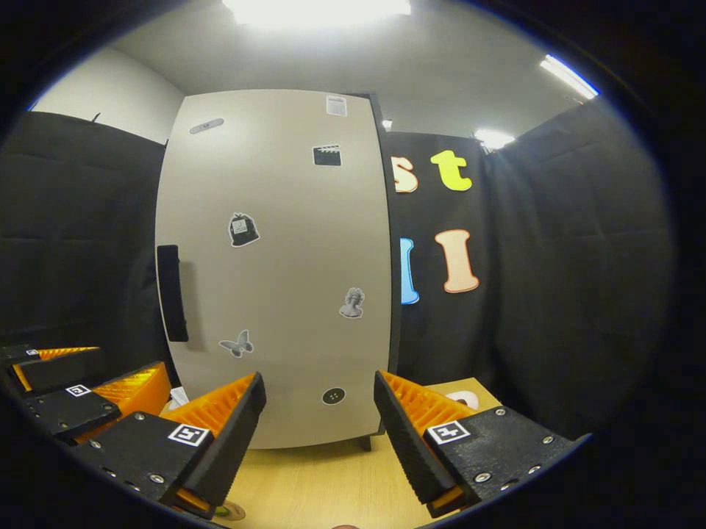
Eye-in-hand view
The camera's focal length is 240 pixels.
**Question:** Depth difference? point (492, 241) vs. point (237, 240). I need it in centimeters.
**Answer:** 65.3 cm

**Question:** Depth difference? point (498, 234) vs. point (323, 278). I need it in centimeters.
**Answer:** 59.1 cm

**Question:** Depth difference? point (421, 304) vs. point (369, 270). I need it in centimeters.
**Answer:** 55.8 cm

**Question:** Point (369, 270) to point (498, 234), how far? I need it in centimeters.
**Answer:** 85.3 cm

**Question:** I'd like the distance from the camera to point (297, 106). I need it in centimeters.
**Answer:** 26.7 cm

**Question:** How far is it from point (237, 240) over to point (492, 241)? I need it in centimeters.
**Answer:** 99.5 cm

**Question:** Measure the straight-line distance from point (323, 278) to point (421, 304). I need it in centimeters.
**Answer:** 68.6 cm

